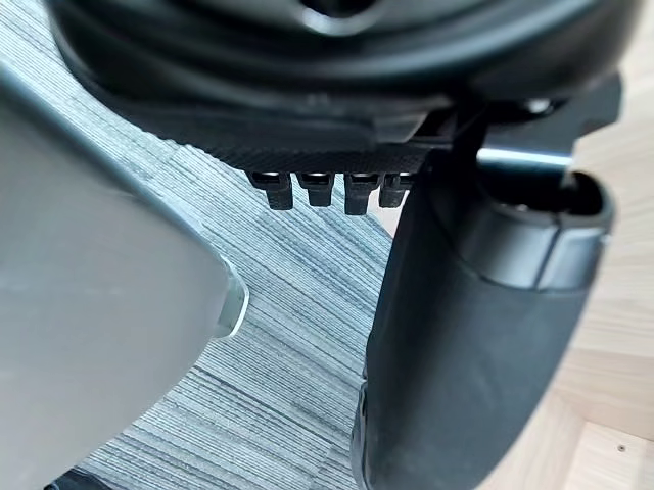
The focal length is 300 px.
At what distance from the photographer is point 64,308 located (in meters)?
0.074

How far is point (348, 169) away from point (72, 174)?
0.216 feet

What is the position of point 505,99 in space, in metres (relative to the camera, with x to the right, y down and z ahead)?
(0.025, -0.024, 0.046)

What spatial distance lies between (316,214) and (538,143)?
1.692ft

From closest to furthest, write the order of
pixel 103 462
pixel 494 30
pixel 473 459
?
pixel 494 30, pixel 473 459, pixel 103 462

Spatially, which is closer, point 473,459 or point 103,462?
point 473,459

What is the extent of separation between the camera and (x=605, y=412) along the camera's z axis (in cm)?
51.2

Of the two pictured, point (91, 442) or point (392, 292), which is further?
point (91, 442)

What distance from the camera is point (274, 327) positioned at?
510 millimetres

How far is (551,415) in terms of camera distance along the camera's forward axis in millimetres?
600

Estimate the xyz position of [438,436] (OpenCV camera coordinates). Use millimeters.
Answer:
(19, 34, 59)

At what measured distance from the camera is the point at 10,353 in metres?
0.065

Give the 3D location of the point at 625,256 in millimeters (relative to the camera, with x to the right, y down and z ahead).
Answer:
(269, -3, 285)

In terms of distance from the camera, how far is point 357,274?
1.884ft

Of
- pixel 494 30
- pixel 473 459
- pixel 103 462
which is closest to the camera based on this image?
pixel 494 30

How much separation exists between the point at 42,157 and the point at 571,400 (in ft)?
2.516

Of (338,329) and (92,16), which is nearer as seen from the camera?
(92,16)

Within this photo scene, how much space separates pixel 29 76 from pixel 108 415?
57.0 centimetres

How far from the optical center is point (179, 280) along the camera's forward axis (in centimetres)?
10.8

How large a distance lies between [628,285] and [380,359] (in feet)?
1.197

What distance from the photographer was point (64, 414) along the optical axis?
0.267 feet

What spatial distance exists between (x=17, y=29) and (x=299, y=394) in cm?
68.8

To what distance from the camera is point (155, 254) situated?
95mm
